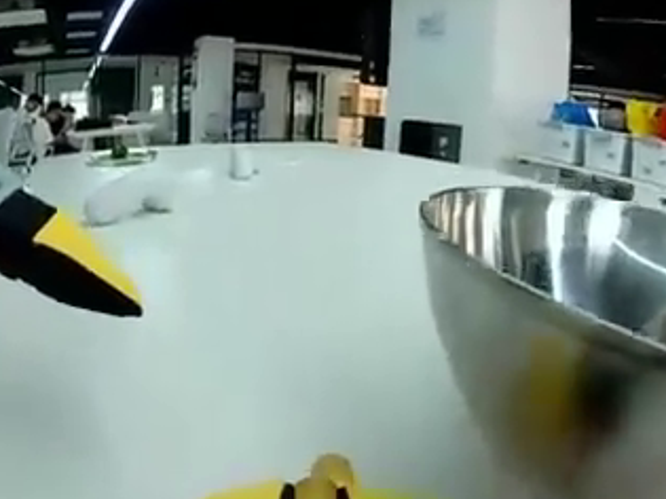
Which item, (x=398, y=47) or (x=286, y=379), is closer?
(x=286, y=379)

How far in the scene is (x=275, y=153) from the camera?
1263mm

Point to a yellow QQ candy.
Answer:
[330, 472]

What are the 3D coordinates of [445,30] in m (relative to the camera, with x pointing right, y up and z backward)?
(0.773, 1.497, -2.730)

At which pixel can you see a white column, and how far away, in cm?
(474, 37), 254.1 cm

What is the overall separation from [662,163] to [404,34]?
2056mm

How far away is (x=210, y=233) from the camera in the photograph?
0.43 m

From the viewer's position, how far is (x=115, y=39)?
527.9cm

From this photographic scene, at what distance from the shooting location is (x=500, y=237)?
0.17m

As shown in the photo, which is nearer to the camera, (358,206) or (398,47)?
(358,206)

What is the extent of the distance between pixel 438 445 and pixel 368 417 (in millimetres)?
32

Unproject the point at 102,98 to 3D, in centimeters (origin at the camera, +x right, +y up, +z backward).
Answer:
(-322.1, 218.0, -546.4)

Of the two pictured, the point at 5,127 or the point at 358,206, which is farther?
the point at 5,127

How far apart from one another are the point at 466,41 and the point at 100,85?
5084mm

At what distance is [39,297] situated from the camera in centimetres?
25.9

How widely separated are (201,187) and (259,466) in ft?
1.98

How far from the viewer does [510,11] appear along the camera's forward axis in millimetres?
2426

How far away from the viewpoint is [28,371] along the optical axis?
0.584ft

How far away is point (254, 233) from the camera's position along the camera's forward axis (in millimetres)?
444
